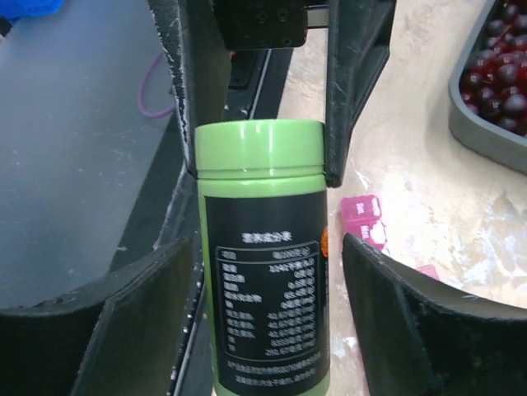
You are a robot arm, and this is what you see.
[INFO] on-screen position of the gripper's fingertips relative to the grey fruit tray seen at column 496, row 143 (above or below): below
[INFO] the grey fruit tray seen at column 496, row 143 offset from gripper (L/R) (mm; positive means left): -231
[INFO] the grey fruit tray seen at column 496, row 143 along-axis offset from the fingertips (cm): 17.2
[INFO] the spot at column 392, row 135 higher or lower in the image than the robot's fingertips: higher
